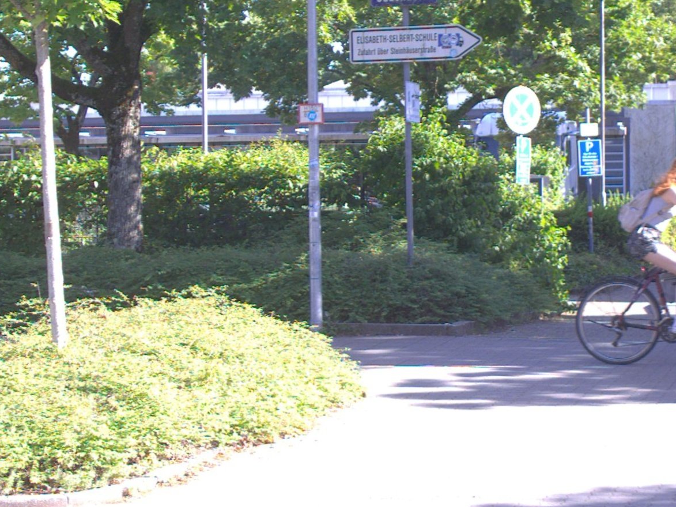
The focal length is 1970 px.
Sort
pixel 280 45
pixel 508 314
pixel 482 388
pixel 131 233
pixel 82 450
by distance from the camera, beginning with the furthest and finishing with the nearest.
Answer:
pixel 280 45 > pixel 131 233 > pixel 508 314 > pixel 482 388 > pixel 82 450

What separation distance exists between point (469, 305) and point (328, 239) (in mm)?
1772

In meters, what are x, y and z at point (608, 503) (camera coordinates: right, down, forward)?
(1.44, 1.32, 10.52)

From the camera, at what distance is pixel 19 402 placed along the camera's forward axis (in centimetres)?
1112

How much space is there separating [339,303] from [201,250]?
2824 millimetres

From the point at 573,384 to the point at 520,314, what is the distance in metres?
5.74

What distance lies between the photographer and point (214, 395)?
12.2 meters

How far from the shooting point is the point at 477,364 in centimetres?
1672

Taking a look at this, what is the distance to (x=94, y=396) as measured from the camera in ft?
38.1

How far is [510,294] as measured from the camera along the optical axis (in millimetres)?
20667

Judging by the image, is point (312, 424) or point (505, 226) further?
point (505, 226)

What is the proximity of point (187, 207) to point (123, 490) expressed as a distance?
12817 millimetres

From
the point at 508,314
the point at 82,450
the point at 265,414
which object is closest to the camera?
the point at 82,450

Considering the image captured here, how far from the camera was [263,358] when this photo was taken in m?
13.3

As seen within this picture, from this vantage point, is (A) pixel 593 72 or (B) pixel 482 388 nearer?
(B) pixel 482 388

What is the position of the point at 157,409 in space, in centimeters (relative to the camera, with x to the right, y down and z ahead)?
(-104, 90, 1142)

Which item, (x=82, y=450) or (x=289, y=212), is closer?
(x=82, y=450)

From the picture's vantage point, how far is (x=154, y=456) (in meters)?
11.2

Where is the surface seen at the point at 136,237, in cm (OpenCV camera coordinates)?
(-225, -17, 2211)

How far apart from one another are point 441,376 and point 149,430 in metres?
4.94

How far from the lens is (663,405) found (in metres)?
14.1

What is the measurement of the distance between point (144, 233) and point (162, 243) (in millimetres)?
251

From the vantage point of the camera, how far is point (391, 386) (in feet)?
49.4
